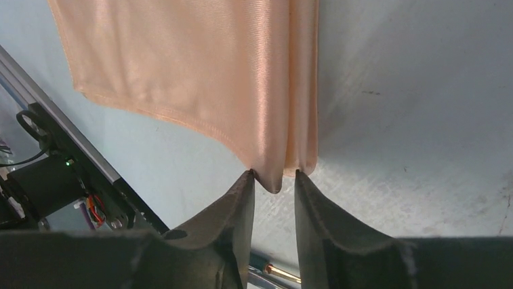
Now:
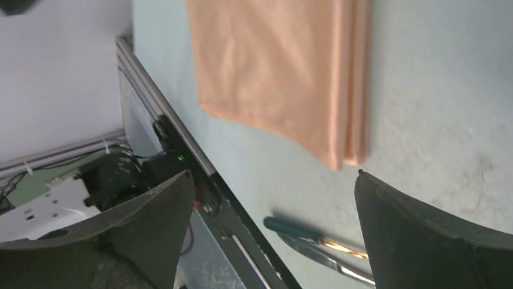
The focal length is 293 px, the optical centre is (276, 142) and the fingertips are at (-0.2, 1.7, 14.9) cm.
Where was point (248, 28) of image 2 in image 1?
out of view
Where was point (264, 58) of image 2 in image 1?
[156, 12]
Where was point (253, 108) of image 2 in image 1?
[151, 91]
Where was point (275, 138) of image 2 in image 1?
[191, 136]
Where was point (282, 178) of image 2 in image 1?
[207, 188]
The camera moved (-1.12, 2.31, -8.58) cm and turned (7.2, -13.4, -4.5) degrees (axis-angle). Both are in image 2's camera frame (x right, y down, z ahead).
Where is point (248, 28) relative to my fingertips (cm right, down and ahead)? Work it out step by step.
In image 1: out of view, so can't triangulate
Depth by eye: about 28.0 cm
Right of the camera = (x - centre x) * depth / focal length = (248 - 276) * 28.0 / 293 = -2.7 cm
Down from the camera = (y - centre y) * depth / focal length = (28 - 142) * 28.0 / 293 = -10.9 cm
From the fingertips = (right, down, depth) - fingertips = (-2.7, -10.9, 28.0) - (-0.2, 1.7, 14.9) = (-2.5, -12.6, 13.1) cm
Would the fingertips close on that exact spot? no
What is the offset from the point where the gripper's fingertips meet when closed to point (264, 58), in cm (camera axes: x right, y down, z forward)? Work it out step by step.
In image 1: (156, 12)
Lens distortion: small
Without the rotation = (156, 12) rotated by (-7.2, 13.4, 4.5) degrees = (242, 55)
Shift in x = 242 - 264 = -22 px
Pixels from centre = 242 - 276 = -34 px
Depth = (focal length * move right - pixels from centre * move ahead) / shift = (293 * (-1.12) - (-34) * (-8.58)) / (-22) = (-328.16 - 291.72) / (-22) = -619.88 / (-22) = 28.2 cm
Right of the camera = (x - centre x) * depth / focal length = (264 - 276) * 28.2 / 293 = -1.2 cm
Down from the camera = (y - centre y) * depth / focal length = (58 - 142) * 28.2 / 293 = -8.1 cm
From the fingertips = (right, down, depth) - fingertips = (-1.2, -8.1, 28.2) - (-0.2, 1.7, 14.9) = (-1.0, -9.8, 13.3) cm
Would the fingertips close on that exact spot? no
